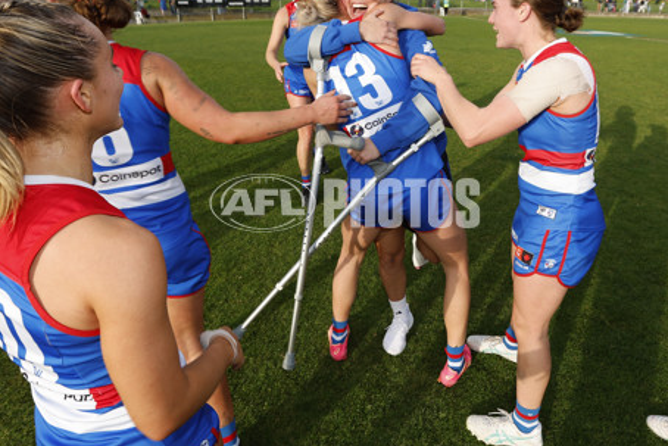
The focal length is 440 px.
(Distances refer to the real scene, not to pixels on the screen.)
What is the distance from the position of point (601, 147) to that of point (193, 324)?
7.60 metres

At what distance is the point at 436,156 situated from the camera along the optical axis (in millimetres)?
2831

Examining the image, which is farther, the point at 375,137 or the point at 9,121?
the point at 375,137

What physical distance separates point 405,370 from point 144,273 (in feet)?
8.91

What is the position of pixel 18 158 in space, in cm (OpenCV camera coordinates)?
(-75, -16, 107)

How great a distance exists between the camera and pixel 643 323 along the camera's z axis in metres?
3.72

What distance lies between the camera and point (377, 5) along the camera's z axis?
265cm

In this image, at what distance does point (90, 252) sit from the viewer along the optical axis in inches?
39.9

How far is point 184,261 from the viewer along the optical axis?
232cm

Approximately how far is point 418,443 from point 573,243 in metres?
1.57

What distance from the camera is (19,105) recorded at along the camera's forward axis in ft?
3.54

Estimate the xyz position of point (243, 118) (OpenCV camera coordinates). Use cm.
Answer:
(-41, -47, 199)

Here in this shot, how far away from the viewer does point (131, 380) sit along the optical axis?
3.57 feet

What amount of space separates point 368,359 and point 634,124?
8295mm

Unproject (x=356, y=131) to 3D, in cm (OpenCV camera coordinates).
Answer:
(14, -57, 272)

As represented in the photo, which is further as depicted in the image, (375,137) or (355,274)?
(355,274)

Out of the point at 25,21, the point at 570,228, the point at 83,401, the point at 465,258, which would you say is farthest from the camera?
the point at 465,258

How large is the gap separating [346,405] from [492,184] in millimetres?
4276

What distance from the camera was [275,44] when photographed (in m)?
5.98

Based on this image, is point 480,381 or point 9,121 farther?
point 480,381

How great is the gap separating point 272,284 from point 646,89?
11.8 m

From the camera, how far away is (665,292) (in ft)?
13.4

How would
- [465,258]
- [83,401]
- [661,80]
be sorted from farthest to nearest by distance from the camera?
[661,80] → [465,258] → [83,401]
